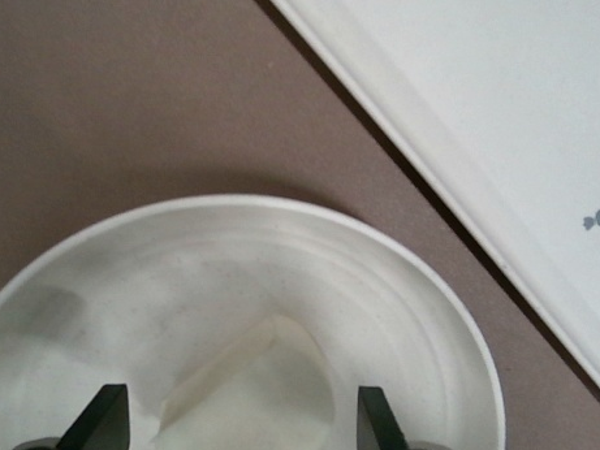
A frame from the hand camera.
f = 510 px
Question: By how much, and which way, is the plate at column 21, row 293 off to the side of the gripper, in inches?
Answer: left by 3 in

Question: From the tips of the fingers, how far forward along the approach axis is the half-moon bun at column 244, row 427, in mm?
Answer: approximately 30 mm

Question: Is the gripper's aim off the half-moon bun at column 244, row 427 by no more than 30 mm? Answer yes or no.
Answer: yes

